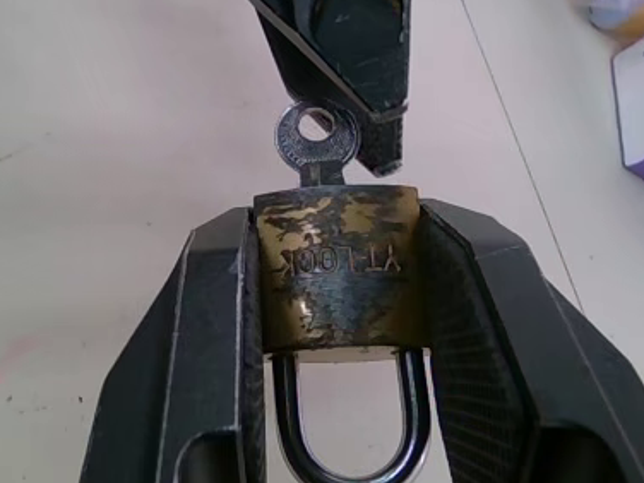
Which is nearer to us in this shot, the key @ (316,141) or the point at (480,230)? The point at (480,230).
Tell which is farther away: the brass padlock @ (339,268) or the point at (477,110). The point at (477,110).
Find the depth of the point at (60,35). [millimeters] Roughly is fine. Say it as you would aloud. Two hundred eighteen millimetres.
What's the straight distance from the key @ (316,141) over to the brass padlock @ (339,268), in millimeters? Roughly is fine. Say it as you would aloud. Twenty-three millimetres.
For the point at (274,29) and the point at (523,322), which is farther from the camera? The point at (274,29).
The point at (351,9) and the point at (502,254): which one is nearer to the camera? The point at (502,254).
